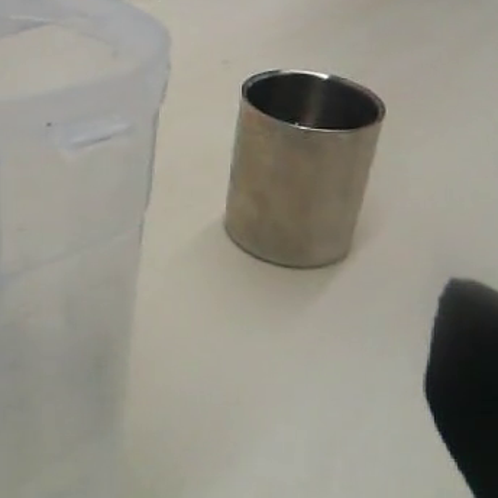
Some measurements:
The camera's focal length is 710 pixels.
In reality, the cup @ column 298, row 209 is 6.4 cm wide.
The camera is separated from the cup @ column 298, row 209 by 34.0 cm.
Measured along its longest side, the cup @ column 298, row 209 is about 10.3 cm.
